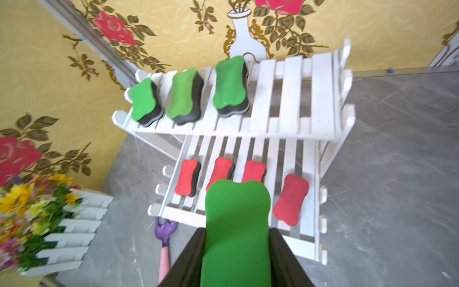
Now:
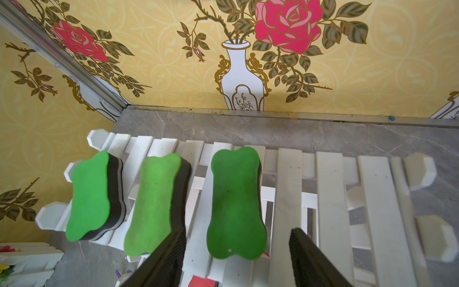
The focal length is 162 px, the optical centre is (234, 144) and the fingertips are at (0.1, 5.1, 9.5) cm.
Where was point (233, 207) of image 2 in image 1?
[227, 84]
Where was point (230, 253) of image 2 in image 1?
[226, 105]
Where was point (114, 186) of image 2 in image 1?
[156, 95]
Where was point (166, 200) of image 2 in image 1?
[188, 90]
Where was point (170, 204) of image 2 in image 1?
[191, 91]
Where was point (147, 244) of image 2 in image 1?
[180, 110]
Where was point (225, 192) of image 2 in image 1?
[223, 79]
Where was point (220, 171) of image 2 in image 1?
[220, 70]
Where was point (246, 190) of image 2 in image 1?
[235, 75]
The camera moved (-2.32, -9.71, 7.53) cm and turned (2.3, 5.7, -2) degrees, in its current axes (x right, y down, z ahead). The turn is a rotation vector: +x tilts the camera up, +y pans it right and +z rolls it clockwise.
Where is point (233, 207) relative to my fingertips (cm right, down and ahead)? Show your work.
Same point in image 1: (227, 84)
Lens distortion: small, but non-square pixels can throw off triangulation
Depth by eye ≈ 11.1 cm
Right of the camera ≈ -0.1 cm
Down from the camera ≈ 4.0 cm
From the fingertips = (right, down, depth) − fingertips = (-0.1, 4.0, 11.1) − (0.1, 5.1, 9.5) = (-0.2, -1.1, 1.6) cm
Between the fingers? no
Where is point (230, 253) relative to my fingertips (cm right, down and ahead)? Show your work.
Same point in image 1: (226, 105)
Lens distortion: small, but non-square pixels can throw off triangulation
Depth by eye ≈ 10.0 cm
Right of the camera ≈ -0.2 cm
Down from the camera ≈ 6.3 cm
From the fingertips = (right, down, depth) − fingertips = (-0.2, 6.3, 10.0) − (0.1, 5.1, 9.5) = (-0.3, 1.2, 0.5) cm
Between the fingers? maybe
